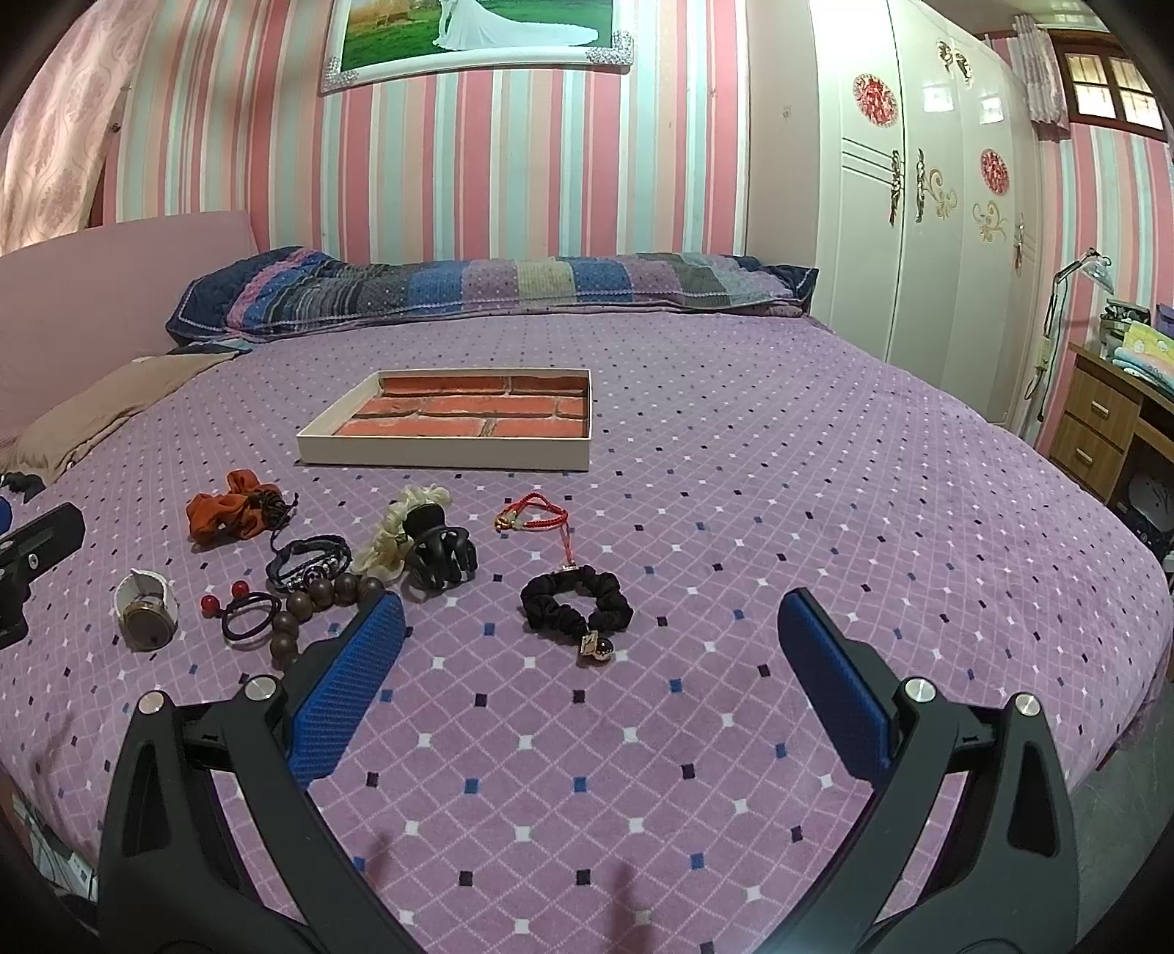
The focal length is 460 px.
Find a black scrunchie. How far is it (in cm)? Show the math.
Pixel: (544, 610)
Opposite edges: (526, 615), (622, 593)
Size in the image = sqrt((622 - 526)^2 + (615 - 593)^2) = 98 px
Physical size: about 6.0 cm
Depth = focal length * physical size / size in the image = 460 * 6.0 / 98 = 28.2 cm
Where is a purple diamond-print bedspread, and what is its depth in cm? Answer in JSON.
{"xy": [658, 800], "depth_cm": 17.4}
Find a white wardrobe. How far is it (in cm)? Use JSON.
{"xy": [927, 260], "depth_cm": 126.1}
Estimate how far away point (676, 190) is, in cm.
167.6
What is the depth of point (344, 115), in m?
1.33
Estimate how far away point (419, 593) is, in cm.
28.9
